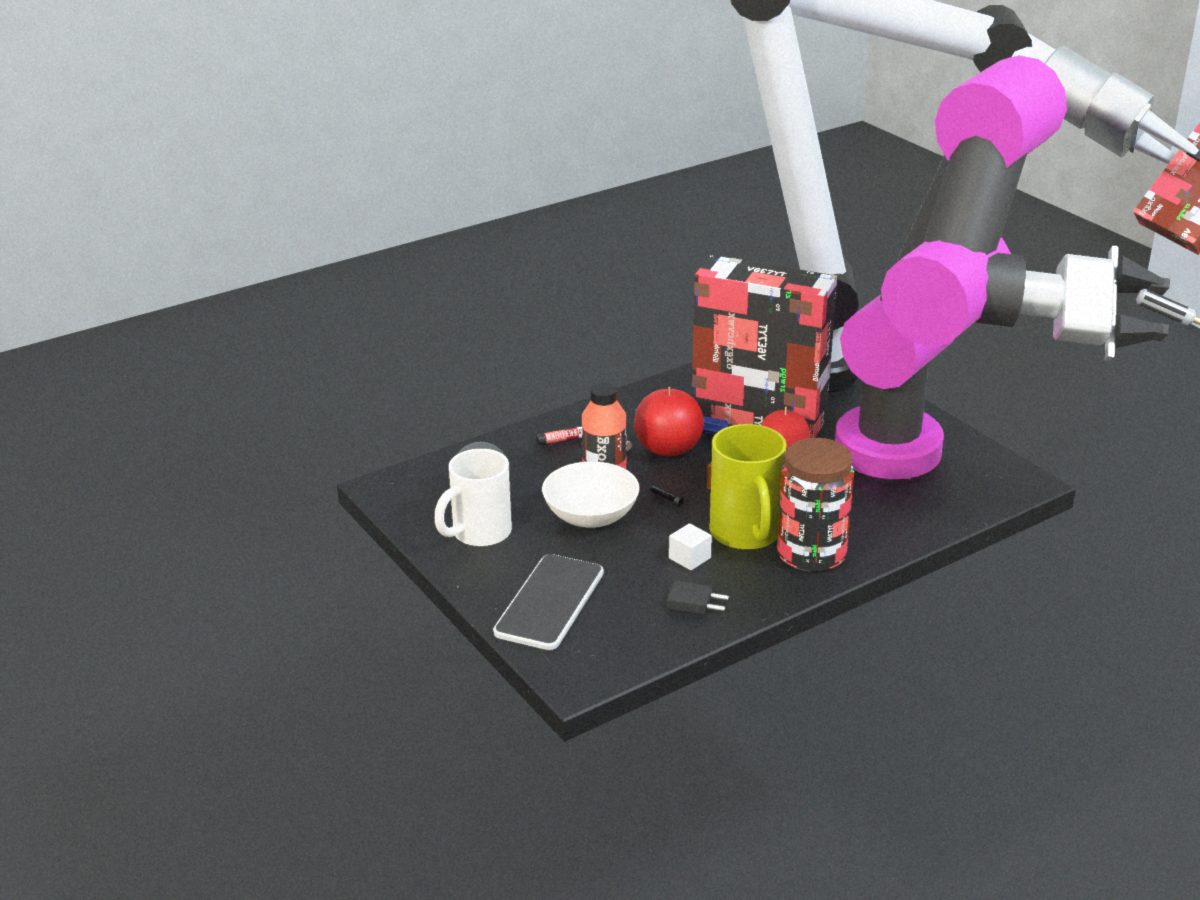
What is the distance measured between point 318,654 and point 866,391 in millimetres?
1234

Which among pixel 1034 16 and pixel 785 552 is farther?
pixel 1034 16

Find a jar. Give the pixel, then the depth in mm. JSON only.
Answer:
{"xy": [815, 504], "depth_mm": 1664}

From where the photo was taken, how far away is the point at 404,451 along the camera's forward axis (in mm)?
3252

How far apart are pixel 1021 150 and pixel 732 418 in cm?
53.2

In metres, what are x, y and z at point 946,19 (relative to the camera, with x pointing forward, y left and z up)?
(1.906, -0.417, 0.518)

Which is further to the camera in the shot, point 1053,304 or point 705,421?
point 705,421

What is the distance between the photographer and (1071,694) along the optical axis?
2.60 m

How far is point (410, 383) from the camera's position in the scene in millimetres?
3489

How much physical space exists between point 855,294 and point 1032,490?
0.33 m

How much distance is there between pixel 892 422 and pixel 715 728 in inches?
33.47

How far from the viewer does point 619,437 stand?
72.33 inches

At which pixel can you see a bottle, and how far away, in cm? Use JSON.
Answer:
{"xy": [604, 427], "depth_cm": 182.2}

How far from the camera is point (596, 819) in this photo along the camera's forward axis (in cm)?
237.2

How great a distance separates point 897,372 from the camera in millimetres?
1792

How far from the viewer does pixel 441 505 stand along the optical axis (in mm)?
1715

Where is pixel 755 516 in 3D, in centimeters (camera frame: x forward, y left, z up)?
(173.1, -17.0, -7.3)

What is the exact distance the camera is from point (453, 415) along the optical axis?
11.061 ft

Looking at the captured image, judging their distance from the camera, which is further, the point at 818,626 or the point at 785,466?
the point at 818,626
